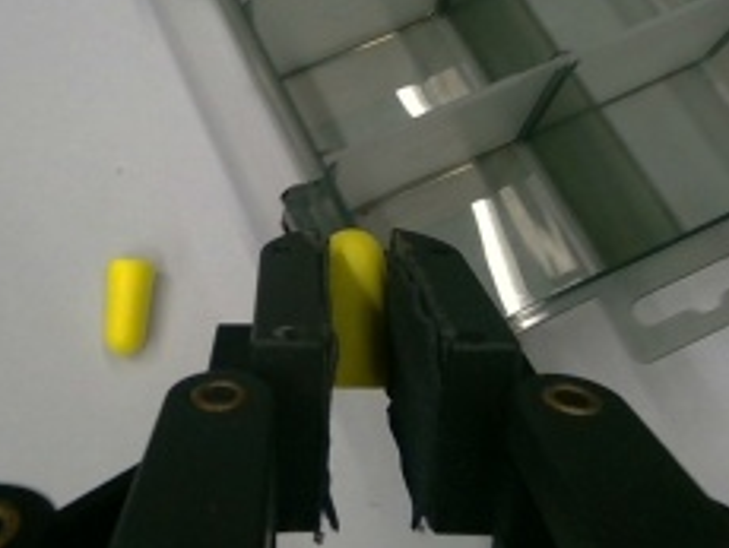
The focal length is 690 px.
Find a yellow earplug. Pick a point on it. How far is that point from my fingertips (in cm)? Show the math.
Where the fingertips would meet: pixel (338, 274), depth ≈ 11.2 cm
Yellow earplug: pixel (128, 270), depth ≈ 17.9 cm
Forward = object depth − fingertip depth = 17.9 − 11.2 = 6.7 cm
Right of the fingertips ≈ -4.9 cm
Down from the fingertips ≈ 0.3 cm
Total distance = √(forward² + right² + down²) = √(6.7² + (-4.9)² + 0.3²) = 8.3 cm
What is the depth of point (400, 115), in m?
0.203
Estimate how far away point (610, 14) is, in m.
0.212
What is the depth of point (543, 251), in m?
0.187
